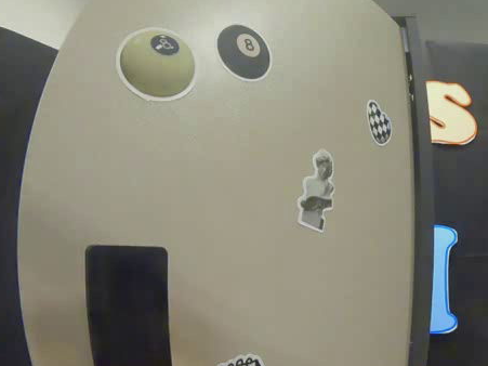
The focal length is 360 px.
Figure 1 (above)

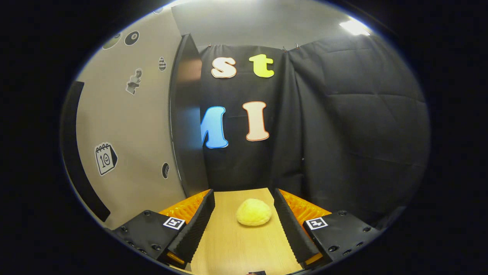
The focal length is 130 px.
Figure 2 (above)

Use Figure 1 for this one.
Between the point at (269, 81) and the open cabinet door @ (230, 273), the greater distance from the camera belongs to the point at (269, 81).
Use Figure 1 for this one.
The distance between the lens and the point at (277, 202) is 21.6 cm.
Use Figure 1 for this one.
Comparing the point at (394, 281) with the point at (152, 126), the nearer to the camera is the point at (152, 126).
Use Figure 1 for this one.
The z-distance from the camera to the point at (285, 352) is 19.8 cm.
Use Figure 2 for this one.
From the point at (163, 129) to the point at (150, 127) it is 5.2 cm.
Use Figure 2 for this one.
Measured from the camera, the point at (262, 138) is 85.3 cm away.
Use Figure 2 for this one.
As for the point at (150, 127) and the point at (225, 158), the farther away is the point at (225, 158).
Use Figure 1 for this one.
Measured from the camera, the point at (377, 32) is 35.2 cm away.
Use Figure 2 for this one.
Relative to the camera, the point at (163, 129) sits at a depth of 26.9 cm.
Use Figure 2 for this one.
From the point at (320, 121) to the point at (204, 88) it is 82.5 cm.
